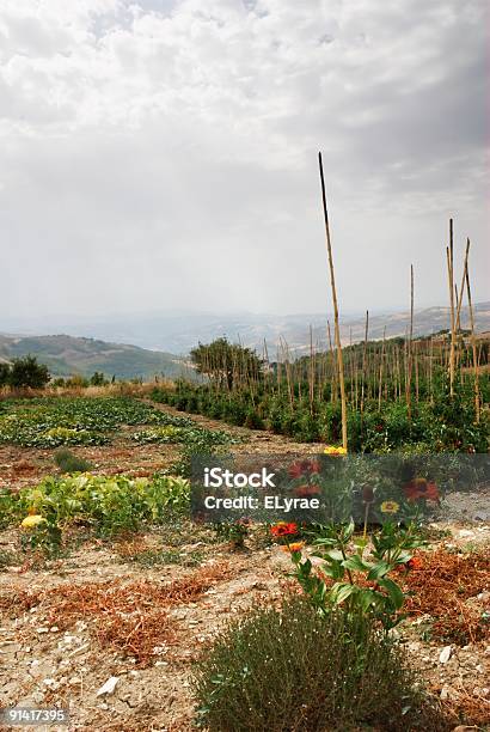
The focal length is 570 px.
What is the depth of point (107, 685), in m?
2.301
